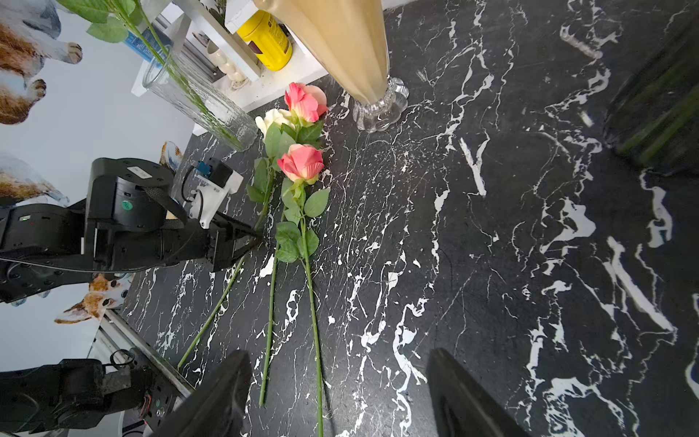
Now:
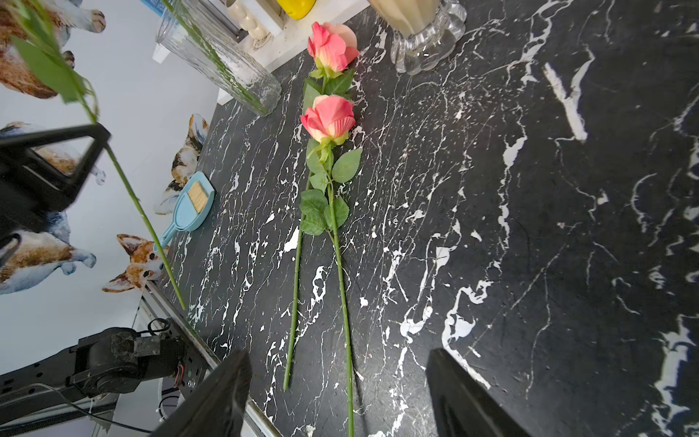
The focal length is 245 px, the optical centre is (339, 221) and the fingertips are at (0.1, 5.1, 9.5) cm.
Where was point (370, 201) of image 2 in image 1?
[337, 233]
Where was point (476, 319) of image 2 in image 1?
[417, 329]
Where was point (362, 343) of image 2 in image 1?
[329, 356]
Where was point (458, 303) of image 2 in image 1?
[405, 317]
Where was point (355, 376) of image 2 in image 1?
[324, 385]
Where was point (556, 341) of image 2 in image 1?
[469, 341]
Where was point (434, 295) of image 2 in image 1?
[387, 311]
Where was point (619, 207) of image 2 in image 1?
[505, 243]
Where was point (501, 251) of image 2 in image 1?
[433, 275]
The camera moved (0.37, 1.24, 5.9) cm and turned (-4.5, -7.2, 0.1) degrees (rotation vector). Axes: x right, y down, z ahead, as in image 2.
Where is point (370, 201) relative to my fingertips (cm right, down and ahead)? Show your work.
In image 1: (337, 233)
Lens distortion: small, but non-square pixels can throw off triangulation
Depth ≈ 31.1 cm
Right of the camera ≈ 4.0 cm
Down from the camera ≈ -2.4 cm
Offset = (right, down, depth) - fingertips = (4.0, -2.4, 31.1) - (0.1, 5.1, 9.5) = (3.9, -7.5, 21.6) cm
Is that point where the fingertips would close? no
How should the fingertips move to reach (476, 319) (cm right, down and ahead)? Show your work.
In image 1: (417, 329)
Lens distortion: small
With the camera's turn undone = (417, 329) rotated by (4.5, 7.2, -0.1) degrees = (450, 311)
Disparity in x = 450 - 476 = -26 px
Pixels from centre = 450 - 339 = 111 px
Depth = (focal length * move right - pixels from centre * move ahead) / disparity = (245 * 0.37 - 111 * 5.9) / (-26) = (90.65 - 654.9) / (-26) = -564.25 / (-26) = 21.7 cm
Right of the camera ≈ 12.2 cm
Down from the camera ≈ 8.2 cm
Offset = (right, down, depth) - fingertips = (12.2, 8.2, 21.7) - (0.1, 5.1, 9.5) = (12.1, 3.1, 12.2) cm
Is that point where the fingertips would close? no
